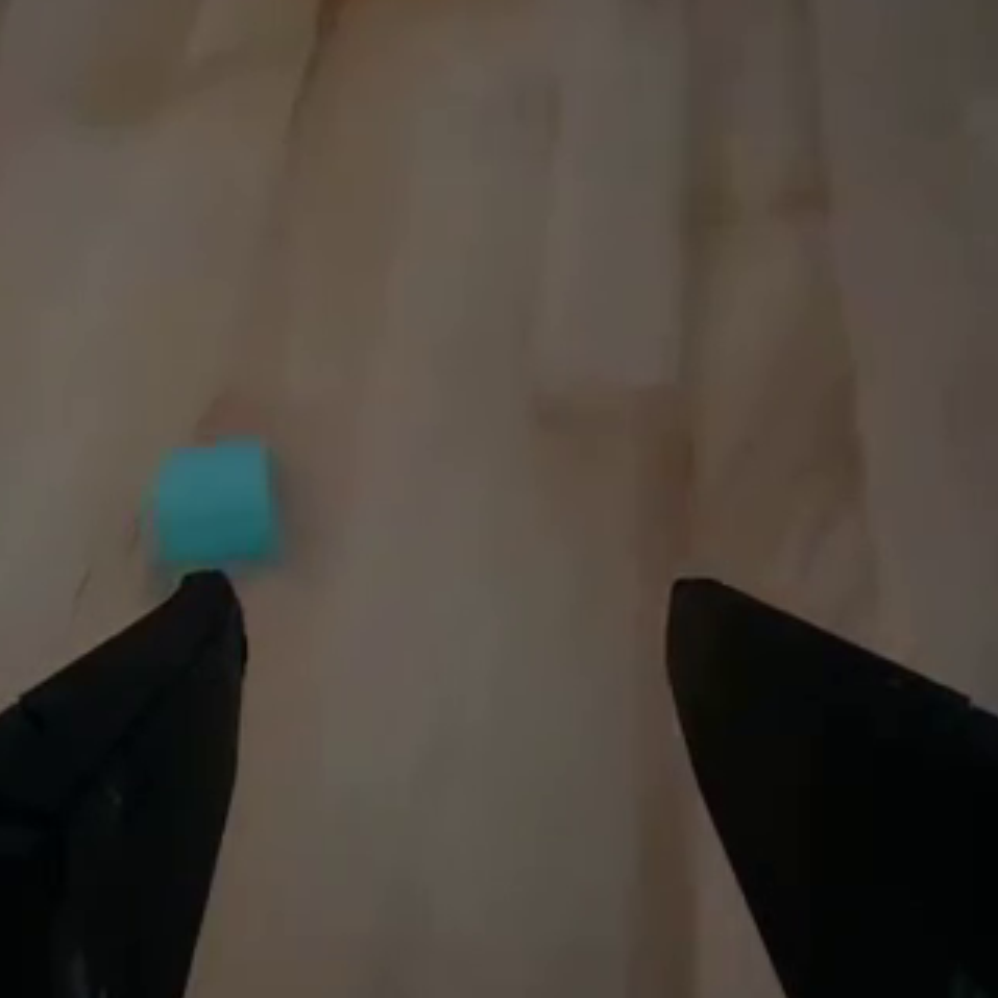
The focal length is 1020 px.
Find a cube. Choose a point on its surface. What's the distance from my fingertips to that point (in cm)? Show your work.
Where the fingertips would meet: pixel (473, 635), depth ≈ 11.0 cm
Cube: pixel (208, 505), depth ≈ 25.8 cm
Forward = object depth − fingertip depth = 25.8 − 11.0 = 14.8 cm
Right of the fingertips ≈ -5.4 cm
Down from the fingertips ≈ -0.7 cm
Distance = √(forward² + right² + down²) = √(14.8² + (-5.4)² + (-0.7)²) = 15.8 cm
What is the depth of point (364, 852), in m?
0.231
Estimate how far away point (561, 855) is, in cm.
22.9
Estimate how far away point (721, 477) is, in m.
0.278
